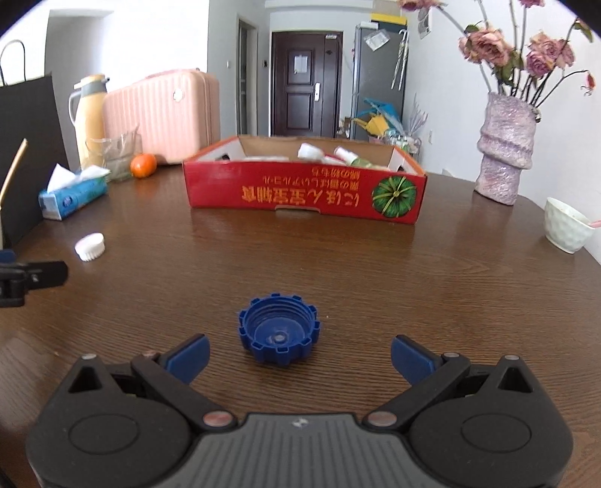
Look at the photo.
Input: Suppose the blue ridged bottle cap at (x=278, y=329) is rotated so it points at the vase. Does it then point right or left in the camera's view?
Options: right | left
Output: right
Input: If a horizontal line sweeps down the photo from its top edge, which would it touch first, the blue ridged bottle cap at (x=278, y=329) or the vase?
Options: the blue ridged bottle cap | the vase
Output: the vase
Input: If I stand where the camera is, which way do I move my hand to go from the vase to the blue ridged bottle cap at (x=278, y=329), left or right?
Options: left | right
Output: left
Input: Suppose the blue ridged bottle cap at (x=278, y=329) were placed in the vase's spot. Would it appear larger in the camera image than it does now?
Options: no | yes
Output: no
Input: Would a student be correct in claiming the camera is closer to the blue ridged bottle cap at (x=278, y=329) than to the vase?
Options: yes | no
Output: yes
Input: With y pointing up, when moving the mouse from the blue ridged bottle cap at (x=278, y=329) to the vase, is the vertical offset negative or positive?
Options: negative | positive
Output: positive
